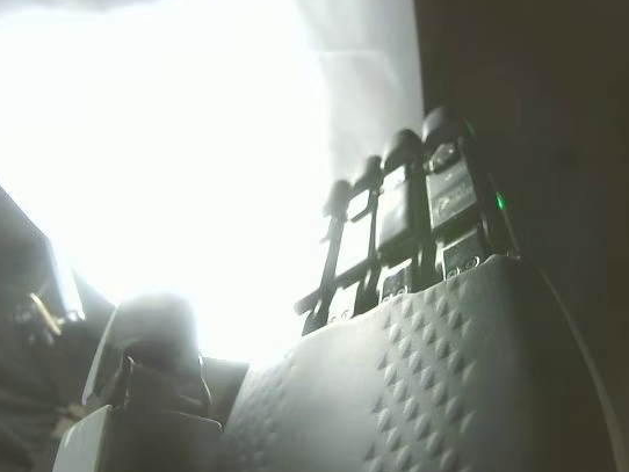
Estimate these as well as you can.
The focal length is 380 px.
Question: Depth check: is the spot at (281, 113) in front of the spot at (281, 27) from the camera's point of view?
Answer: No

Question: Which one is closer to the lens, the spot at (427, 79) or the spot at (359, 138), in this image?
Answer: The spot at (427, 79)

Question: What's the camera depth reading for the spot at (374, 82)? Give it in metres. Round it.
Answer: About 0.32 metres

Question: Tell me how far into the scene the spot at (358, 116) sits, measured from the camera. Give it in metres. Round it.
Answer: About 0.35 metres

